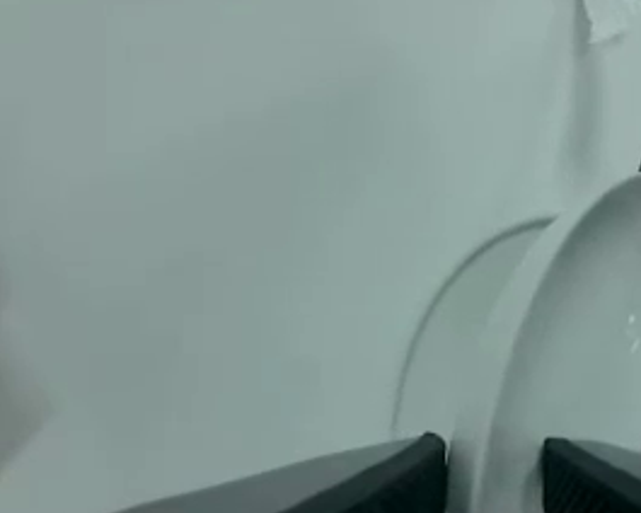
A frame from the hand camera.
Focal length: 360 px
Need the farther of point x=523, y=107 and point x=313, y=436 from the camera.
point x=523, y=107
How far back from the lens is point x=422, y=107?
about 43.2 cm
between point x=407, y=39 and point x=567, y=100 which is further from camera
point x=567, y=100
